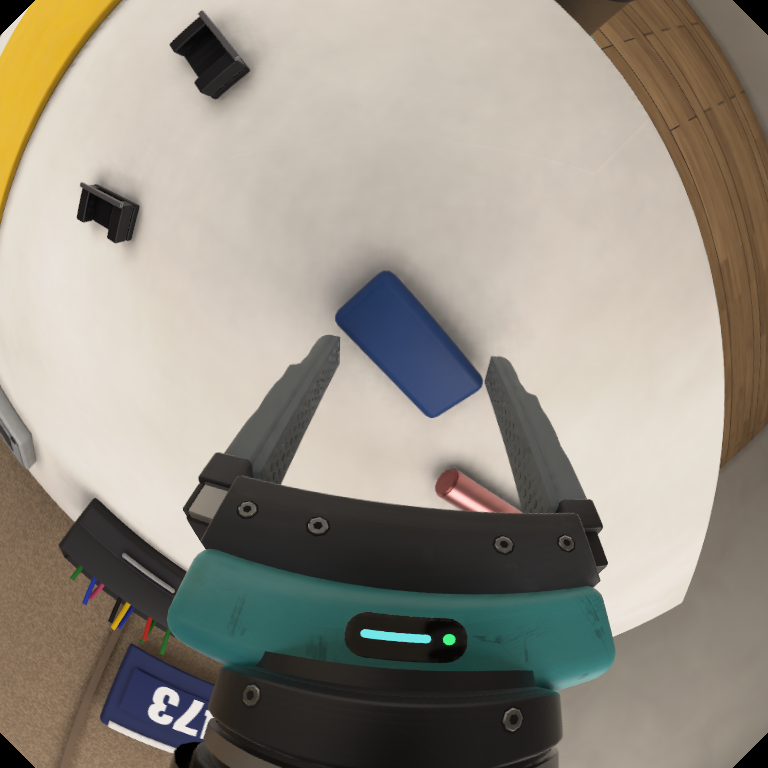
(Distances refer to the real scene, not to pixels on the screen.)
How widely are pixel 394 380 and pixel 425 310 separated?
45 millimetres

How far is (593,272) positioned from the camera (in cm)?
15.4

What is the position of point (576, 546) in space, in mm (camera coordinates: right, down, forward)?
(41, 35, 52)

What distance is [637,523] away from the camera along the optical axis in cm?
26.9

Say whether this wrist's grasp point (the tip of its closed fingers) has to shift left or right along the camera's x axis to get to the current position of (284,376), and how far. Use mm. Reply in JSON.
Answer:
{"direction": "left", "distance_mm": 57}

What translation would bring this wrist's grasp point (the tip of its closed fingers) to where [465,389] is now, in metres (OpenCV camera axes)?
(0.031, 0.017, 0.011)

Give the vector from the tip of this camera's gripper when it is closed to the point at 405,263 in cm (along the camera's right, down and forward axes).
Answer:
(-0.4, -5.5, 0.1)

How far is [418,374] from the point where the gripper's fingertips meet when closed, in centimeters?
1.4

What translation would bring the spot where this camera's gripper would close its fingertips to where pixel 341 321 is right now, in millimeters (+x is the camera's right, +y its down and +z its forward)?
(-40, -21, 1)

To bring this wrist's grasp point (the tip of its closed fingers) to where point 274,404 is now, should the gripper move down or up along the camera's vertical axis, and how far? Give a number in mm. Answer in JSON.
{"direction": "down", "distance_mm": 21}

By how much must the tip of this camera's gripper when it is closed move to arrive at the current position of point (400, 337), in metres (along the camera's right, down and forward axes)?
(-0.007, -0.012, 0.001)

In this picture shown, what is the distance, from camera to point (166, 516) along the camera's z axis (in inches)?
14.30

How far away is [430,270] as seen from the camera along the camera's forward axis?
0.552 feet

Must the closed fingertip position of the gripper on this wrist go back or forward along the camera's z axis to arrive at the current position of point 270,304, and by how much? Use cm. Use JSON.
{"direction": "forward", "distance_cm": 2.1}

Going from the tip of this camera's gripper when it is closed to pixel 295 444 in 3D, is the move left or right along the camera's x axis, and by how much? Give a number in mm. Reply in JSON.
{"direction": "left", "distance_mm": 48}

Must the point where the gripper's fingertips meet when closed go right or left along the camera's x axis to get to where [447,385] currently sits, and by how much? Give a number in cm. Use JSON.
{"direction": "right", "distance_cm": 2.0}

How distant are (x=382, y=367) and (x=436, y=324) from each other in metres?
0.040

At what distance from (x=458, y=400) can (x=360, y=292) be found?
8.5 cm

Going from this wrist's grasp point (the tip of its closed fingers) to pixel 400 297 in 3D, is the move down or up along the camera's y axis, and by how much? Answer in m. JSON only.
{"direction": "up", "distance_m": 0.031}

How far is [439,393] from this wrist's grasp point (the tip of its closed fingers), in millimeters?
29
